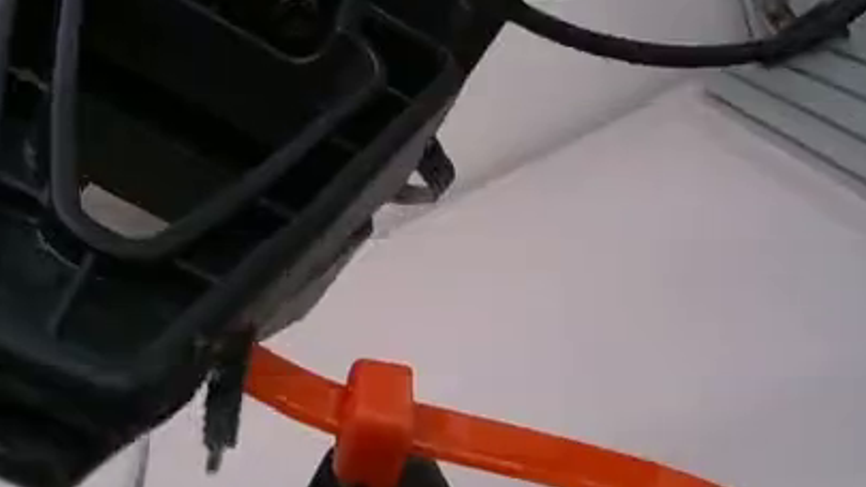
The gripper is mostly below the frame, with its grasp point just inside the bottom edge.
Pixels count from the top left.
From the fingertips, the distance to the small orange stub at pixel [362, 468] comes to 0.018m.
